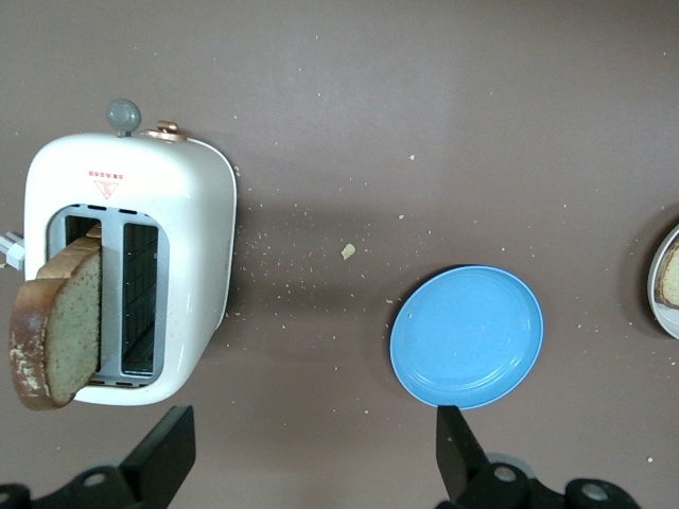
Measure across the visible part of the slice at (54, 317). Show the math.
Physical size ≈ 10.3 cm
Edges: (53, 408), (56, 255)
Size in pixels = √((56 - 53)² + (408 - 255)²) = 153 px
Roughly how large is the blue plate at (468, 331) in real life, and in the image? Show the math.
Physical size ≈ 19.4 cm
Edges: (392, 337), (541, 337)
Size in pixels = 541 - 392 = 149 px
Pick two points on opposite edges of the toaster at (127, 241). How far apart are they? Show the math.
Physical size ≈ 24.1 cm
Edges: (118, 405), (136, 106)
Size in pixels = √((136 - 118)² + (405 - 106)²) = 300 px
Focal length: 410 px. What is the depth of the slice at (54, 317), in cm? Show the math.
Depth = focal length · physical size / size in pixels = 410 · 10.3 / 153 = 27.6 cm
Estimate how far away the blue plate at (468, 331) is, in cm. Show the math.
Depth = focal length · physical size / size in pixels = 410 · 19.4 / 149 = 53.4 cm
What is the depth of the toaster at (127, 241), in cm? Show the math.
Depth = focal length · physical size / size in pixels = 410 · 24.1 / 300 = 32.9 cm
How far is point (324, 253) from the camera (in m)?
0.49
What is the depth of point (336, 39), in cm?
43.2
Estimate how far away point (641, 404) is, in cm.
59.4
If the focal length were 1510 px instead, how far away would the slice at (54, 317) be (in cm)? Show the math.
Depth = focal length · physical size / size in pixels = 1510 · 10.3 / 153 = 101.7 cm
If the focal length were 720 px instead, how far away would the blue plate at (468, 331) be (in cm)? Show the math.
Depth = focal length · physical size / size in pixels = 720 · 19.4 / 149 = 93.7 cm
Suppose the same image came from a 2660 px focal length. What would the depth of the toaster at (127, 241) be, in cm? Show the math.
Depth = focal length · physical size / size in pixels = 2660 · 24.1 / 300 = 213.7 cm
